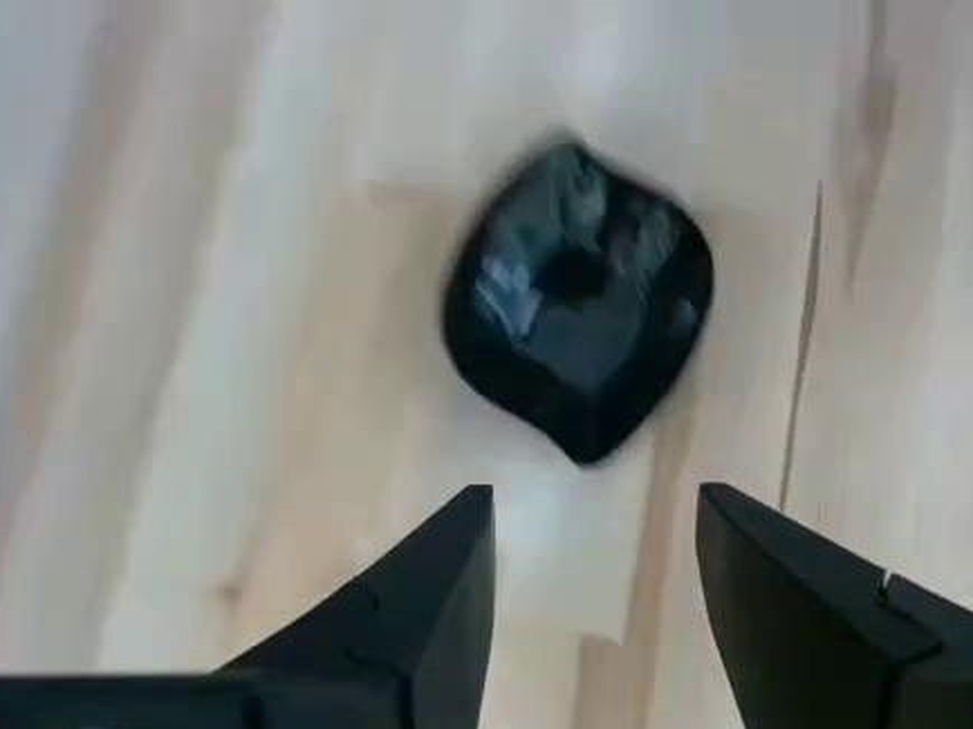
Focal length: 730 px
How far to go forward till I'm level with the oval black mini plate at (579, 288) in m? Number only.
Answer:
0.126
